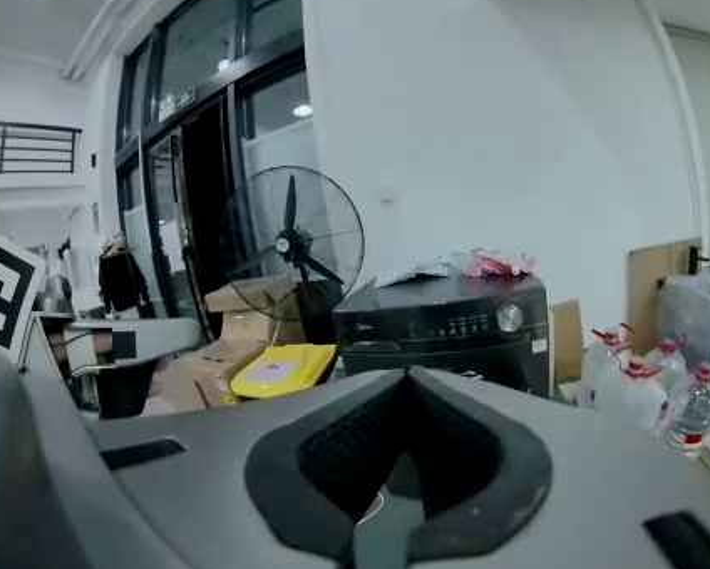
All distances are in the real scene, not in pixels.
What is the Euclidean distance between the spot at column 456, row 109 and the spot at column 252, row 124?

1773 millimetres

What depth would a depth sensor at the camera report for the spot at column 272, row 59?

1577 millimetres

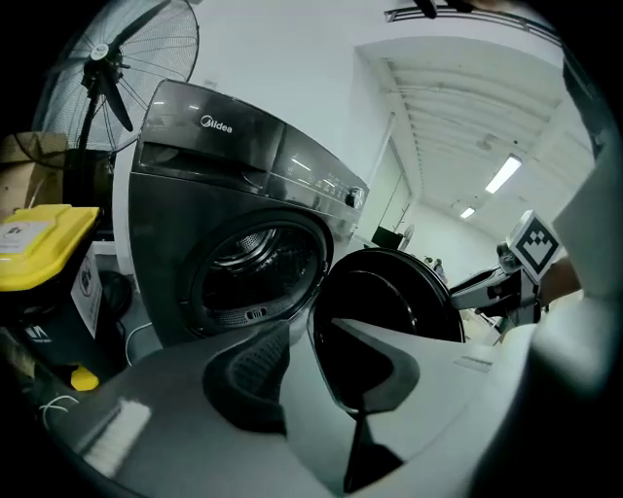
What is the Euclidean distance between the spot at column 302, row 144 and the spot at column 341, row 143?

1325 millimetres

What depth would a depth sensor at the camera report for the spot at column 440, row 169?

2453 millimetres

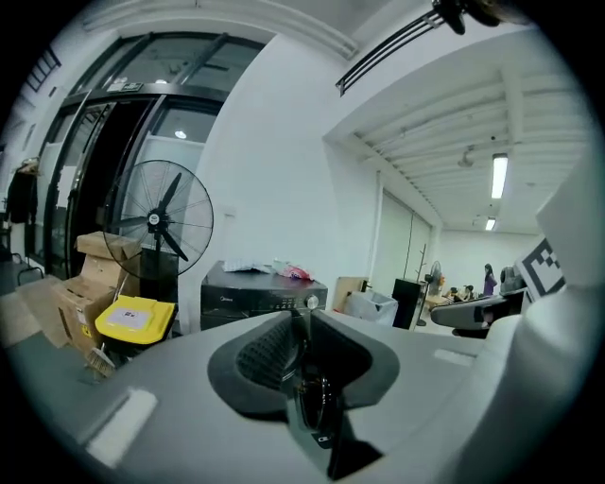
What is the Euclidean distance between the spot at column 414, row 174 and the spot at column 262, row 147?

2650 millimetres

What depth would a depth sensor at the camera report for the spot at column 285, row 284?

675 millimetres

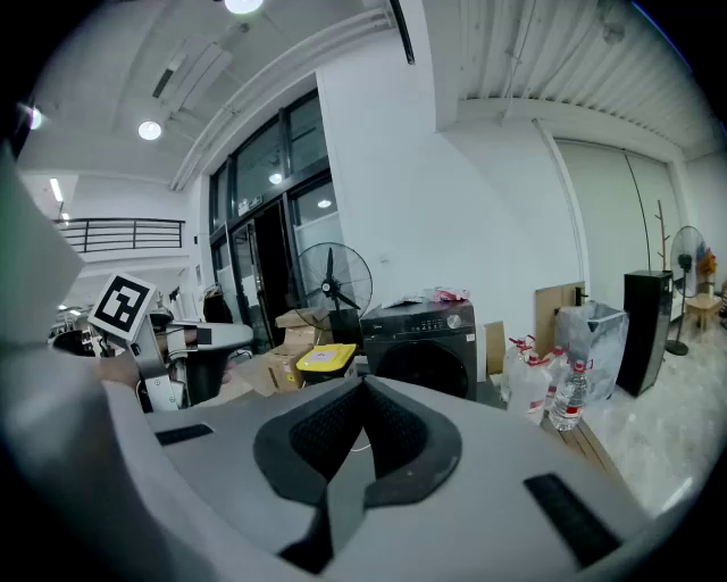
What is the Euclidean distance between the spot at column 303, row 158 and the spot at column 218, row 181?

2968 millimetres

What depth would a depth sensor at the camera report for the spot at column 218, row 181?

3085 millimetres

